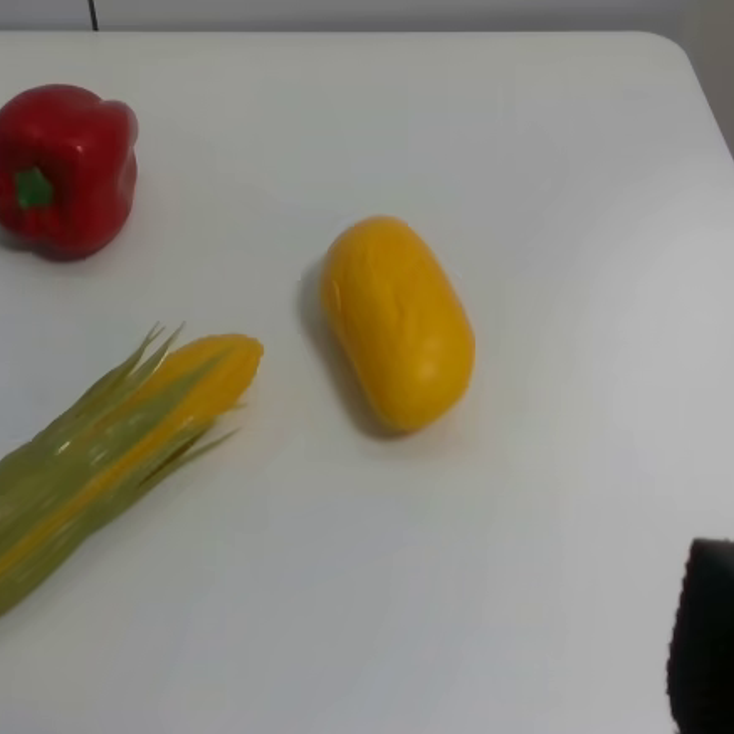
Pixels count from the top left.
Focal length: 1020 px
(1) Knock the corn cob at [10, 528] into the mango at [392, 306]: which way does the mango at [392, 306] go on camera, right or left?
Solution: Right.
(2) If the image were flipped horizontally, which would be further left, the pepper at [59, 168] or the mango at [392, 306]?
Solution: The mango.
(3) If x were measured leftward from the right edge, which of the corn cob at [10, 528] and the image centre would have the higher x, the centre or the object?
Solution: The object.
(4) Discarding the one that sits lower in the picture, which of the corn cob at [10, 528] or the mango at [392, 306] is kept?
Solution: The mango.
